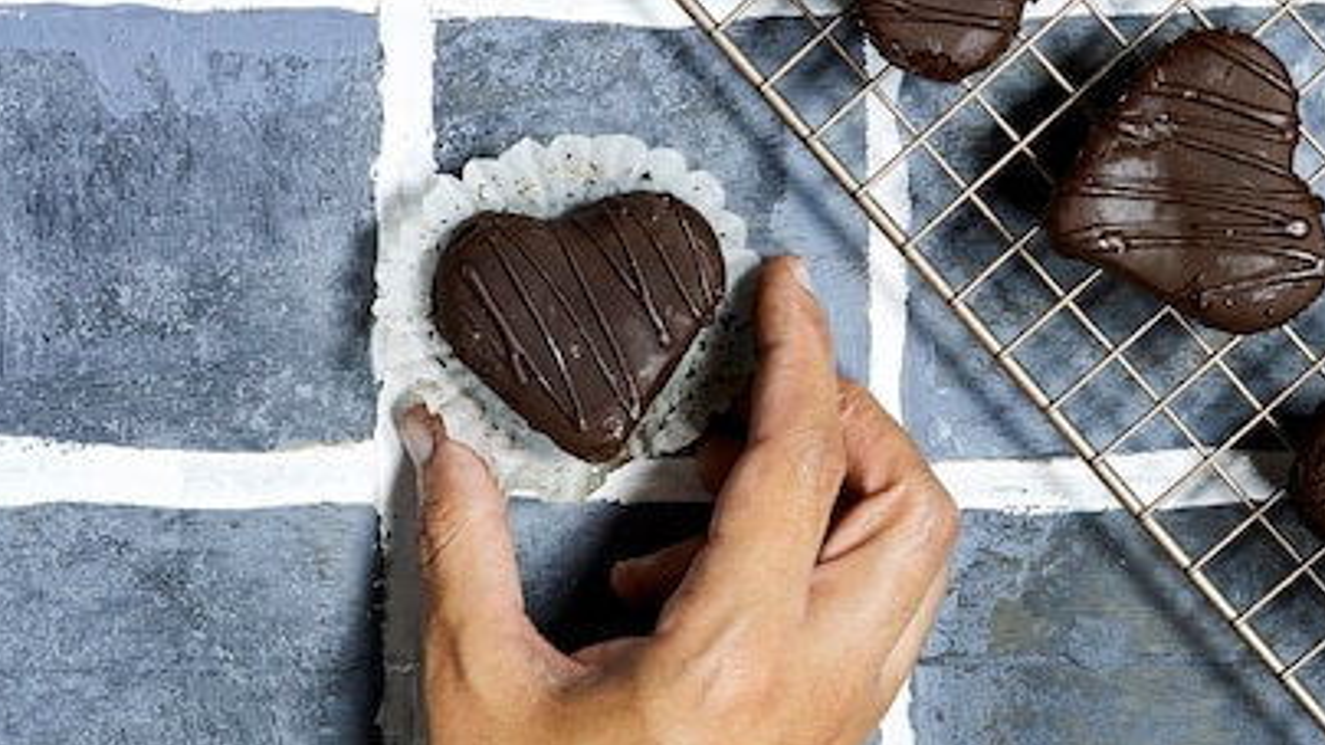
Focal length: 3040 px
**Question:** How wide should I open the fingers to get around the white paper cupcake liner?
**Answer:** Approx. 81mm.

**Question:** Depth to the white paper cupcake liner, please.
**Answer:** Approx. 647mm.

